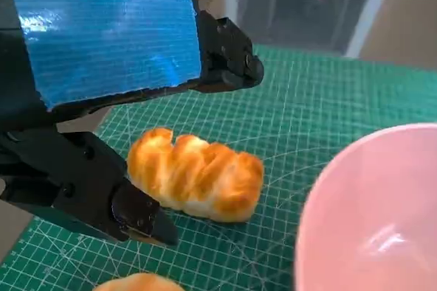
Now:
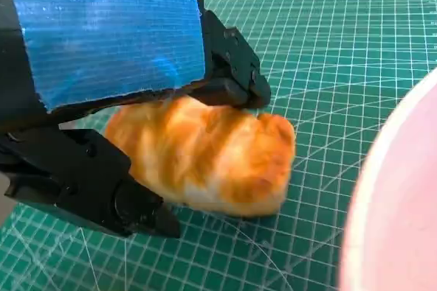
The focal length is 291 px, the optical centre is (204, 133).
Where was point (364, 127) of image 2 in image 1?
[307, 165]
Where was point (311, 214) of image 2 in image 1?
[270, 223]
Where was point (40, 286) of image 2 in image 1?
[70, 273]
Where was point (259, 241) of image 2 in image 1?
[235, 241]
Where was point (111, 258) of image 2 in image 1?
[126, 253]
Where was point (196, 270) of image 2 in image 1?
[192, 261]
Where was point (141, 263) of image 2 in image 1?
[150, 256]
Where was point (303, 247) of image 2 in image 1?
[265, 245]
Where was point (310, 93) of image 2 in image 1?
[272, 137]
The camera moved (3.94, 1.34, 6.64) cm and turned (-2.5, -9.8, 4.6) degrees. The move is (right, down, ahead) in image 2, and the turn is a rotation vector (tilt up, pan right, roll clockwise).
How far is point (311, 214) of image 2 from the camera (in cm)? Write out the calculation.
In image 1: (270, 223)
Lens distortion: small
With the camera's turn undone = (270, 223) rotated by (2.5, 9.8, -4.6) degrees = (331, 206)
Shift in x = 331 − 311 = 20 px
Pixels from centre = 331 − 204 = 127 px
Depth = (focal length × move right − pixels from centre × move ahead) ÷ shift = (291 × 3.94 − 127 × 6.64) ÷ 20 = (1146.54 − 843.28) ÷ 20 = 303.26 ÷ 20 = 15.2 cm
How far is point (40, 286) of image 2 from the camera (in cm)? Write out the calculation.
In image 1: (70, 273)
Lens distortion: small
With the camera's turn undone = (70, 273) rotated by (2.5, 9.8, -4.6) degrees = (138, 258)
Shift in x = 138 − 40 = 98 px
Pixels from centre = 138 − 204 = -66 px
Depth = (focal length × move right − pixels from centre × move ahead) ÷ shift = (291 × 3.94 − (-66) × 6.64) ÷ 98 = (1146.54 − (-438.24)) ÷ 98 = 1584.78 ÷ 98 = 16.2 cm
